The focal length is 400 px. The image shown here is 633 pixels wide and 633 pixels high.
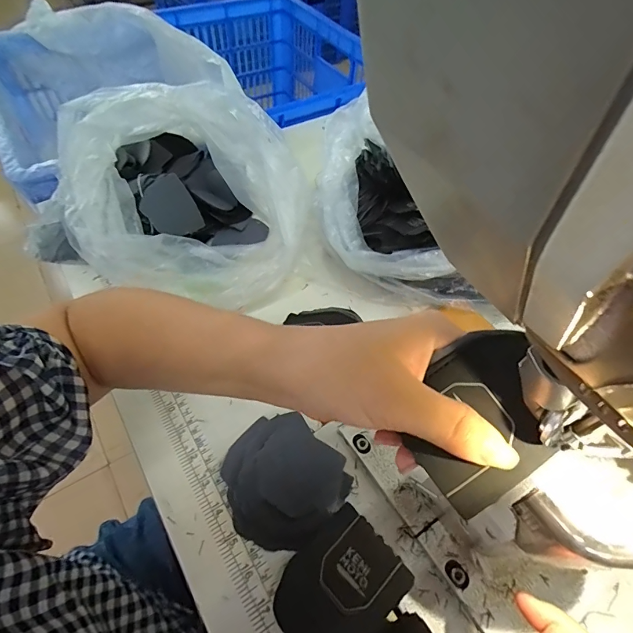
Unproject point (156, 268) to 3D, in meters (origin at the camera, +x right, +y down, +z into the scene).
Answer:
(-0.164, -0.049, 0.413)

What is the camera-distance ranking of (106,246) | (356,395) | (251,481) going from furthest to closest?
(106,246), (251,481), (356,395)

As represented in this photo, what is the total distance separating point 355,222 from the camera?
42.9cm

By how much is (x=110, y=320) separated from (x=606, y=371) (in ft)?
0.900

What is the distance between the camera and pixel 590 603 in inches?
11.00

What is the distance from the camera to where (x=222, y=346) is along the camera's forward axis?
0.717 ft

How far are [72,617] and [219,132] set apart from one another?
1.390 ft

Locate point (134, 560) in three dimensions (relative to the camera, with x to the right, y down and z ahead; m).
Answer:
(-0.189, 0.253, 0.417)

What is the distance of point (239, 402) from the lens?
0.377 metres

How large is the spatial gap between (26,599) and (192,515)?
0.112 m

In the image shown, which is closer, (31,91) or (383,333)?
(383,333)

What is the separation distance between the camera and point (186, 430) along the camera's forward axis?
35.8 centimetres

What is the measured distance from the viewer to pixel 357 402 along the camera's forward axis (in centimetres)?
17.0

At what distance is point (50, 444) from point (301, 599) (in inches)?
7.20

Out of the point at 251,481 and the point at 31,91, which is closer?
the point at 251,481

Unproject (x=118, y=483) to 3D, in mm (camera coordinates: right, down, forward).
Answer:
(-506, 426, 1030)

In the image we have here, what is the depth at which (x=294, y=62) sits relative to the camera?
1.042m

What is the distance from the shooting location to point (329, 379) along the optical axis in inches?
6.89

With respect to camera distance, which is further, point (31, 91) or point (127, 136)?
point (31, 91)

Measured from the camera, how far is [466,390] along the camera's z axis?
0.584 feet

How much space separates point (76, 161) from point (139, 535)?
397 millimetres

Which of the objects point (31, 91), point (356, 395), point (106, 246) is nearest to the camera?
point (356, 395)

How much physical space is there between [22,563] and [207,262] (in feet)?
0.971
